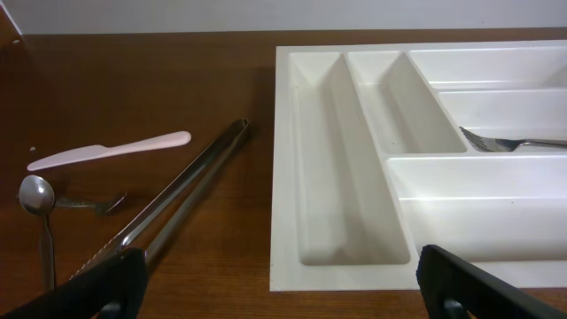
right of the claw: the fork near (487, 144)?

yes

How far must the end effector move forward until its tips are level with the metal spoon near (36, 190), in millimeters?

about 156 mm

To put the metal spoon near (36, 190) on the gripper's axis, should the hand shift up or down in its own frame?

down

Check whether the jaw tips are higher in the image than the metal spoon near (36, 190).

no

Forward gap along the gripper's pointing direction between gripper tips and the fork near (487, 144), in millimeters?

about 229 mm

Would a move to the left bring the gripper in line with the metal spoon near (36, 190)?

yes

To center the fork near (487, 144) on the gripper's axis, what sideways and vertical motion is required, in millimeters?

231 mm to the right, 55 mm down

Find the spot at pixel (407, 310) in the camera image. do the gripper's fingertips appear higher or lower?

higher

